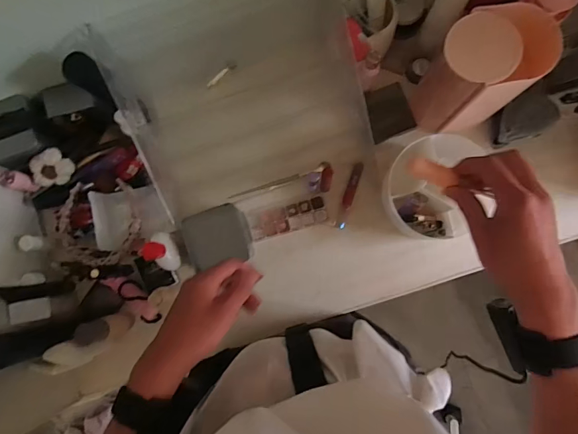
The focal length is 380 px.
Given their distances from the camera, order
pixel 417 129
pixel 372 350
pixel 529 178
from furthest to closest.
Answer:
pixel 417 129
pixel 372 350
pixel 529 178

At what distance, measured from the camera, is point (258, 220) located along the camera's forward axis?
631mm

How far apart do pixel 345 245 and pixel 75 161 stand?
0.451 metres

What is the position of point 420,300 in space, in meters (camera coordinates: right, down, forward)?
(0.403, 0.257, 1.178)

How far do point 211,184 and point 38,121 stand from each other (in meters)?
0.279

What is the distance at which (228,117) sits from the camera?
68.0cm

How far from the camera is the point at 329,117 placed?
0.642 meters

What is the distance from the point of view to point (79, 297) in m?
0.639

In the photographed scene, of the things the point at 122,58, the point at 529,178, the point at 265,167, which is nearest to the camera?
the point at 529,178

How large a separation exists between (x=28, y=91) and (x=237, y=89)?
31.6cm

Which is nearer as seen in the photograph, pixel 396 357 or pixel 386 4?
pixel 396 357

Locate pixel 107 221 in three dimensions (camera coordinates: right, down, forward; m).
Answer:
(-0.285, 0.007, 0.603)

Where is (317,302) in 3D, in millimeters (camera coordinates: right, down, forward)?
(46, 135, 610)

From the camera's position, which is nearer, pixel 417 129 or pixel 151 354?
pixel 151 354

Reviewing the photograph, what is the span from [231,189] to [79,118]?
0.265 metres

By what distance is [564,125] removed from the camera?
60.7 centimetres

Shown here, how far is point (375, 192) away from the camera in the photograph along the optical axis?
24.05 inches

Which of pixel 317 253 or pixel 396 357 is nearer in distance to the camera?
pixel 396 357

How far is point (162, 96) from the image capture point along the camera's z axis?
623mm

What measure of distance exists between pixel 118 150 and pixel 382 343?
0.507m

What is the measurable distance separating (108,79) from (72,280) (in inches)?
13.13

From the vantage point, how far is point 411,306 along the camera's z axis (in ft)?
3.893

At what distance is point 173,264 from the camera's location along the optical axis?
1.869ft
